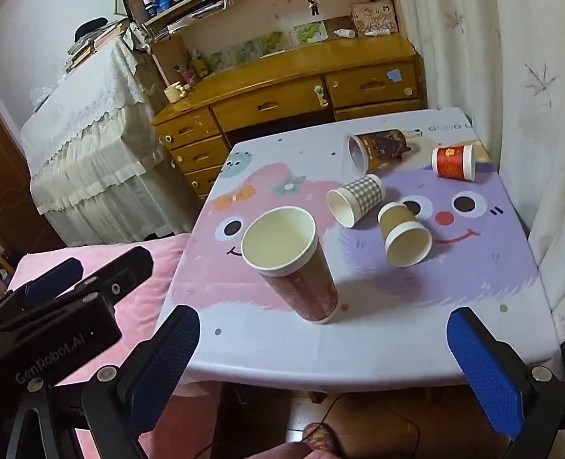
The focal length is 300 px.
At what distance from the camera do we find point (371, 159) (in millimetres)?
660

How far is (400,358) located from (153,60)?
6.671 feet

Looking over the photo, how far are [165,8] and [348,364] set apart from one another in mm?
2018

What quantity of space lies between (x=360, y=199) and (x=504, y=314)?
351 millimetres

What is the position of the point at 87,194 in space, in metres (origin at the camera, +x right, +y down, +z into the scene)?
(-1.528, -0.251, 1.942)

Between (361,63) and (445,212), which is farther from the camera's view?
(361,63)

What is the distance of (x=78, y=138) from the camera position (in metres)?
1.727

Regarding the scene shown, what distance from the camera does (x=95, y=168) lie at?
175.1cm

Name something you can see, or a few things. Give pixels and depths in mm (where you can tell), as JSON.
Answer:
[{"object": "brown cup", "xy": [401, 236]}, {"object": "red cup", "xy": [454, 162], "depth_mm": 568}, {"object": "checked cup", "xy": [356, 198], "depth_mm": 573}, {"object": "cartoon cloth", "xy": [384, 351], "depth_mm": 420}, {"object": "dark printed cup", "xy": [377, 151], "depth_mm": 662}, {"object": "pink patterned paper cup", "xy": [296, 268]}]

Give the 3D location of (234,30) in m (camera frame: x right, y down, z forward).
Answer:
(-0.354, -1.299, 1.639)

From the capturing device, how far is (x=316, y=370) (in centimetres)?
43.7

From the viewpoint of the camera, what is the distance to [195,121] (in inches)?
59.42

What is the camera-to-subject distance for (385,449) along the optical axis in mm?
835

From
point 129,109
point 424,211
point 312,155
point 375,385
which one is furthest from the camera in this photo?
point 129,109

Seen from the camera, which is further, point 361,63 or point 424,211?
point 361,63

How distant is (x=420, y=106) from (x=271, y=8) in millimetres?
1126

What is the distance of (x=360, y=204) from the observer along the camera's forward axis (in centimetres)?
57.7

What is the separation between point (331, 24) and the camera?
150.9 centimetres
